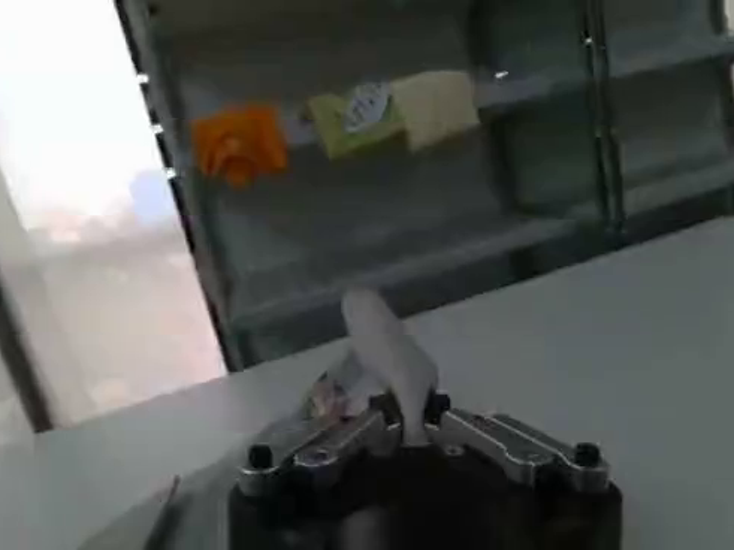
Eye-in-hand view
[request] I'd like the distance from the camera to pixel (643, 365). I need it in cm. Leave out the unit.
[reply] 41.4
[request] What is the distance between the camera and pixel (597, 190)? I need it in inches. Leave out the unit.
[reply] 46.5
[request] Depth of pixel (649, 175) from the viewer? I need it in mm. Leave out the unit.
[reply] 1791
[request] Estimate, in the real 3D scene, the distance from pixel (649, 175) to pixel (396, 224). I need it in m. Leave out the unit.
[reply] 1.001
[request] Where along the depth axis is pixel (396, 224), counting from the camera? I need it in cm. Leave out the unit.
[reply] 154.5
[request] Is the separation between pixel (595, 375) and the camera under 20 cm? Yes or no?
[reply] No.
